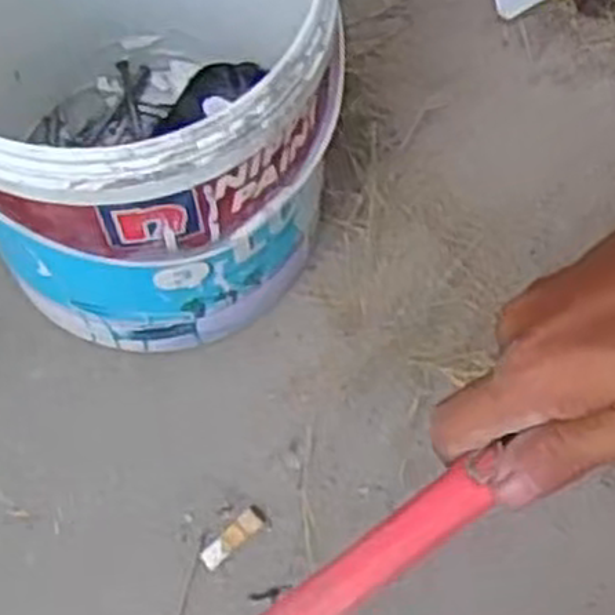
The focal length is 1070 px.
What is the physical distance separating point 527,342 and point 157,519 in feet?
0.760

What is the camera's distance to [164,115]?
0.569 meters

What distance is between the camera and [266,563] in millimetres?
509

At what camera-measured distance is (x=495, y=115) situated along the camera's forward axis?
577 mm

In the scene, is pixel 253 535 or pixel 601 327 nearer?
pixel 601 327

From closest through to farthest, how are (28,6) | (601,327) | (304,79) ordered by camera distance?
(601,327) < (304,79) < (28,6)

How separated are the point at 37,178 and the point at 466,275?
0.250 meters

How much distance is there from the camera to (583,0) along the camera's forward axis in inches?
23.33

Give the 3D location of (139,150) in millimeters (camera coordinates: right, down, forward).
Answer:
(-57, -54, 364)

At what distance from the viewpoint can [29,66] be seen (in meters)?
0.539

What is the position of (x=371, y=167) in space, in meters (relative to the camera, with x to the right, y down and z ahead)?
(0.034, -0.075, 0.564)

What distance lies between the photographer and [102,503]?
1.695 ft

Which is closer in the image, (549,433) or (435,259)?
(549,433)

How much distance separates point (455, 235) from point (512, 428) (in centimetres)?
20.3

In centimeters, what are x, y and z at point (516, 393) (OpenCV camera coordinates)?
(7.0, 2.9, 35.8)

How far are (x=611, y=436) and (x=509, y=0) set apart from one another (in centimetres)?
32.7

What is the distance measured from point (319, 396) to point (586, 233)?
16.5cm

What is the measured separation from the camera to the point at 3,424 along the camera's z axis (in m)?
0.522

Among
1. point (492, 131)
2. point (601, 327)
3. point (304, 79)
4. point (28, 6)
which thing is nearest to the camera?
point (601, 327)

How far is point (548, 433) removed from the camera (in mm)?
360

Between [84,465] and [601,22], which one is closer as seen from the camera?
[84,465]

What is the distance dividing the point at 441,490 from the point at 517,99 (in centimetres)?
28.0

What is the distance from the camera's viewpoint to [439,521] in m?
0.371
